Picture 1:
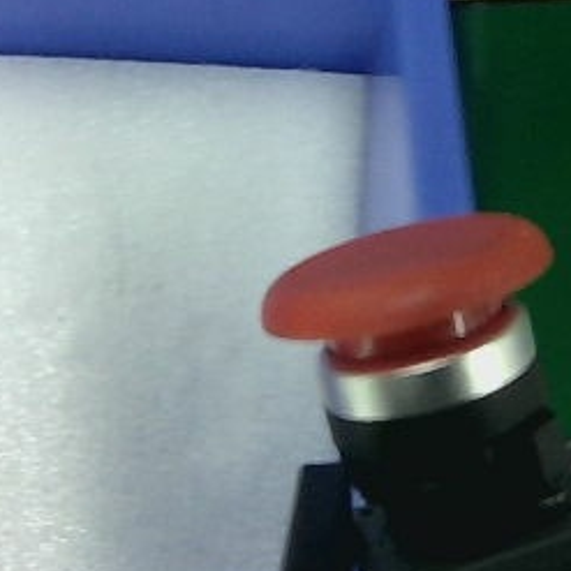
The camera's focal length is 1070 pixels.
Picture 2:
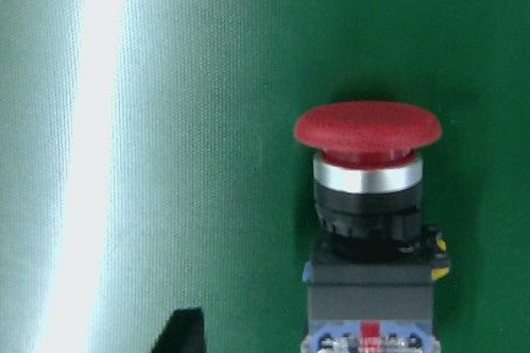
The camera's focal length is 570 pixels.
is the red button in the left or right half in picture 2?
right
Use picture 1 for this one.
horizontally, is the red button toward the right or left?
right
